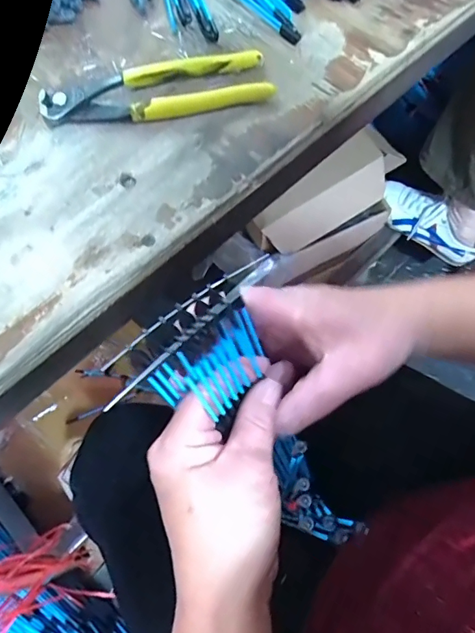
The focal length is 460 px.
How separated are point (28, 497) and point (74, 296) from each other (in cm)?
88.6

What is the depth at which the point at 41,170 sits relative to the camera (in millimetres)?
324

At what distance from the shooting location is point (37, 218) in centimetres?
30.6

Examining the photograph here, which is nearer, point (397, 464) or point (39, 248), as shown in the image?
point (39, 248)

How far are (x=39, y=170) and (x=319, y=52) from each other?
235 mm

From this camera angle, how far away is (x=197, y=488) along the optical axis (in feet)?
0.698

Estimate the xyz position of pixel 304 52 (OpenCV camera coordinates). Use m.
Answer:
(0.054, -0.212, 0.372)

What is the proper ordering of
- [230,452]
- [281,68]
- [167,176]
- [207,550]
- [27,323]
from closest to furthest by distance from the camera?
1. [207,550]
2. [230,452]
3. [27,323]
4. [167,176]
5. [281,68]

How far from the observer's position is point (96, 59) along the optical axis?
0.370 meters

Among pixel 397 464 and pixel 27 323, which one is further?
pixel 397 464

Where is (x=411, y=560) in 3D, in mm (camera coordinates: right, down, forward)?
(97, 135, 257)

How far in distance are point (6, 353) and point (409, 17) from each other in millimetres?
405

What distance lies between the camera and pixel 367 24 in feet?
1.258

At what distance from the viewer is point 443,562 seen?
0.238m

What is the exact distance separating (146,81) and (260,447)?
0.280 meters

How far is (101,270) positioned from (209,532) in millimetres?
166

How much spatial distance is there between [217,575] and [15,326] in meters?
0.176

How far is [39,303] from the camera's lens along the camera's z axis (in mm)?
278

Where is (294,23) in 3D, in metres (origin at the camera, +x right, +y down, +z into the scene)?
(0.046, -0.240, 0.379)

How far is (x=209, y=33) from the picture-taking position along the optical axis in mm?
372

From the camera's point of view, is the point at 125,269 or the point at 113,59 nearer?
the point at 125,269

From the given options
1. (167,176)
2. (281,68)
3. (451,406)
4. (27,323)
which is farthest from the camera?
(451,406)

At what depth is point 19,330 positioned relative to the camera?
0.271 m
